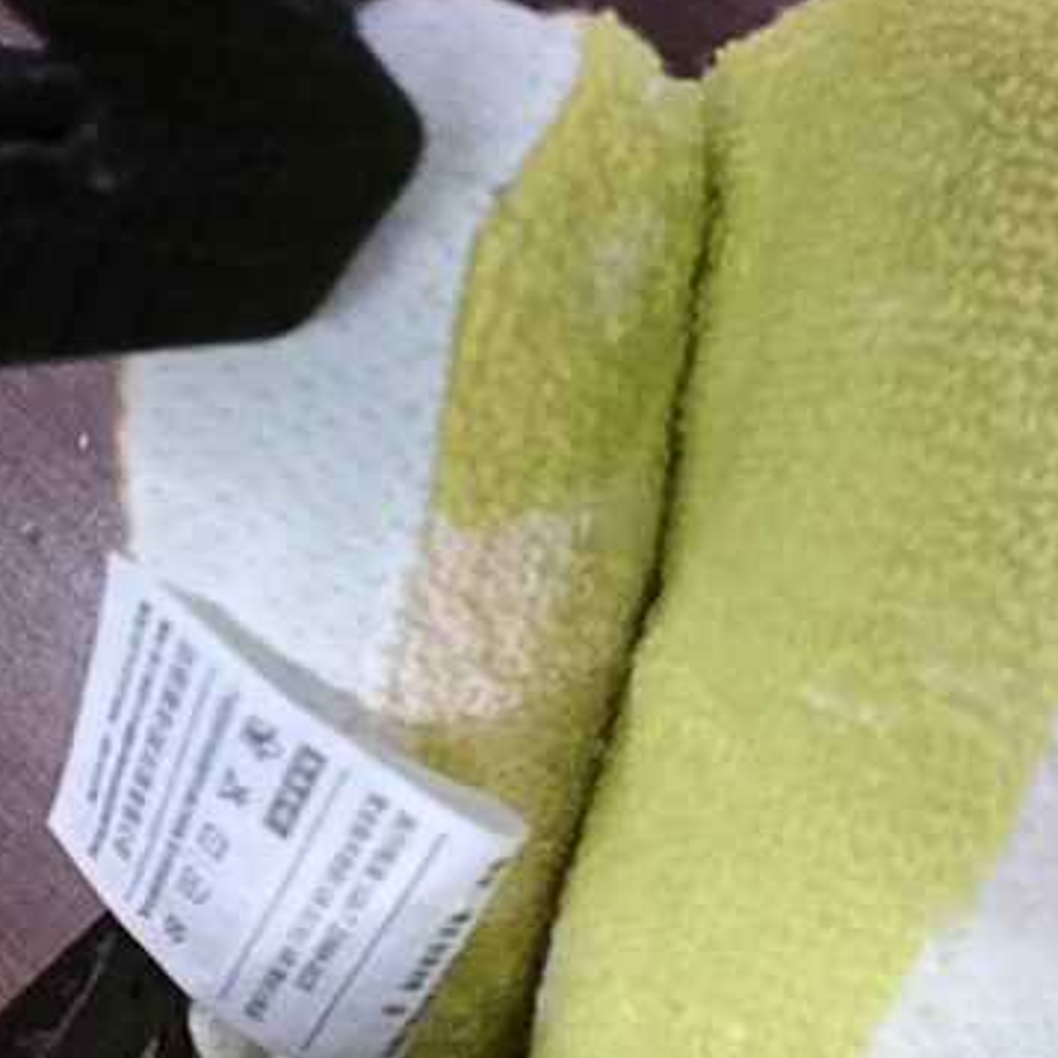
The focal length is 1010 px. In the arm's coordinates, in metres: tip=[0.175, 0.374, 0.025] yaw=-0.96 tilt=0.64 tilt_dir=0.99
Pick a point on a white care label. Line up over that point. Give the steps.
White care label: at (308, 879)
Going straight down, the gripper lands at: (506, 938)
Gap right in the picture: about -0.002 m
Gap up in the picture: about 0.018 m
Picture right, in the arm's axes = (cos(yaw), sin(yaw)) = (cos(-0.96), sin(-0.96)) = (0.574, -0.819)
Picture up, in the arm's axes = (-sin(yaw), cos(yaw)) = (0.819, 0.574)
Move = gap right * picture right + gap up * picture up = -0.002 * (0.574, -0.819) + 0.018 * (0.819, 0.574) = (0.014, 0.012) m
New position = tip + move = (0.175, 0.374) + (0.014, 0.012) = (0.189, 0.386) m
Distance to move = sqrt(0.014^2 + 0.012^2) = 0.018 m
Already lined up (within 0.02 m)? 0.018 < 0.02, so yes
